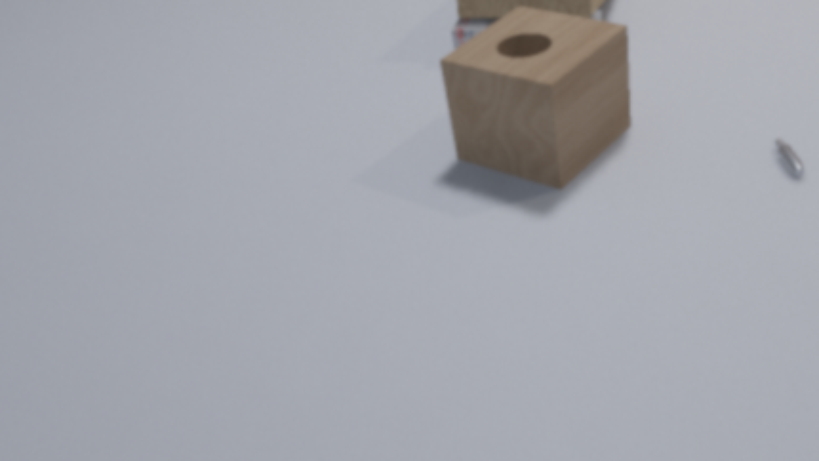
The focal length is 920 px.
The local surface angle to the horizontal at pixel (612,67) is 90 deg.
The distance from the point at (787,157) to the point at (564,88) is 143 mm.
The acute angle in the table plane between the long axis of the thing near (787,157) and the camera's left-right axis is 88 deg.
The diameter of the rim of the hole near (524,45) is 35 mm.
